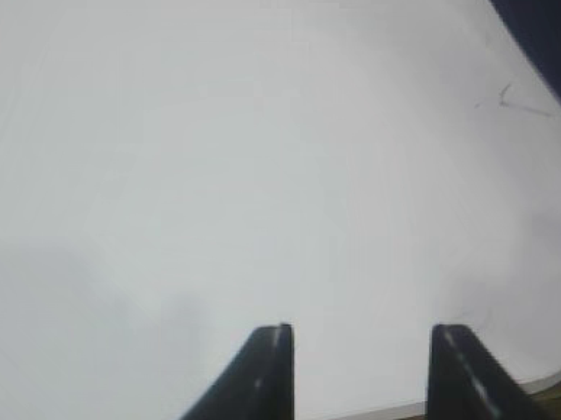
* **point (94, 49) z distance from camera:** 51.1 centimetres.
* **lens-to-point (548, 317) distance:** 34.4 centimetres.
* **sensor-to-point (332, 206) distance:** 40.3 centimetres.
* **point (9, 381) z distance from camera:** 37.6 centimetres.
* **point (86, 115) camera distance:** 47.6 centimetres.
